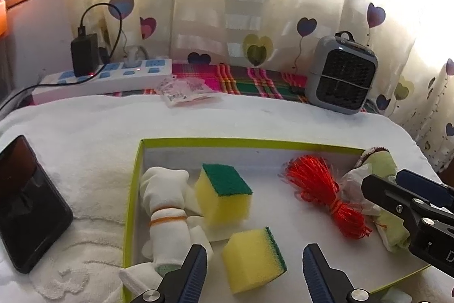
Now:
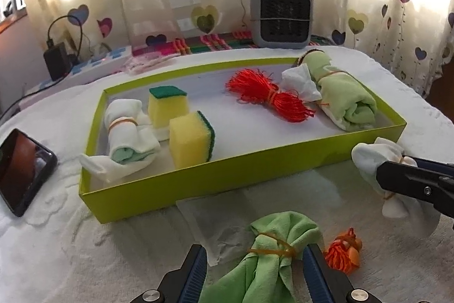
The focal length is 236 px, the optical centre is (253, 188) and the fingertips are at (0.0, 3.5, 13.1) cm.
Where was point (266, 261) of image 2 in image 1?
out of view
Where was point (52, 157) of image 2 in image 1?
[68, 212]
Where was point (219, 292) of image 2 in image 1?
out of view
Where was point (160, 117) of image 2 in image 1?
[217, 218]
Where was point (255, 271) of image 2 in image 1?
out of view
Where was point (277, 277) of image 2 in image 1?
out of view
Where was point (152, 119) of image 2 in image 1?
[205, 211]
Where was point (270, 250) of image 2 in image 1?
out of view
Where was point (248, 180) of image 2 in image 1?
out of view
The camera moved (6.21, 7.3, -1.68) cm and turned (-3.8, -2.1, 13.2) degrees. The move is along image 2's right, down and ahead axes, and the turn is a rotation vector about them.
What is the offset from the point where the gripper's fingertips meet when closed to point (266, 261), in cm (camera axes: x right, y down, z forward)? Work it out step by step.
Same point in image 1: out of view, so can't triangulate
Depth ≈ 11.9 cm
Right of the camera = (x - centre x) × depth / focal length = (266 - 253) × 11.9 / 236 = 0.7 cm
Down from the camera = (y - centre y) × depth / focal length = (261 - 188) × 11.9 / 236 = 3.7 cm
Offset = (right, down, depth) - fingertips = (0.7, 3.7, 11.9) - (0.0, 3.5, 13.1) = (0.7, 0.2, -1.2) cm
Is that point where the fingertips would close? yes
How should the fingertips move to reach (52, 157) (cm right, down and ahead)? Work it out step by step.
Same point in image 1: (68, 212)
Lens distortion: too large to triangulate
Depth ≈ 16.8 cm
Right of the camera ≈ -19.8 cm
Down from the camera ≈ -3.1 cm
Offset = (right, down, depth) - fingertips = (-19.8, -3.1, 16.8) - (0.0, 3.5, 13.1) = (-19.8, -6.6, 3.7) cm
Is that point where the fingertips would close? no
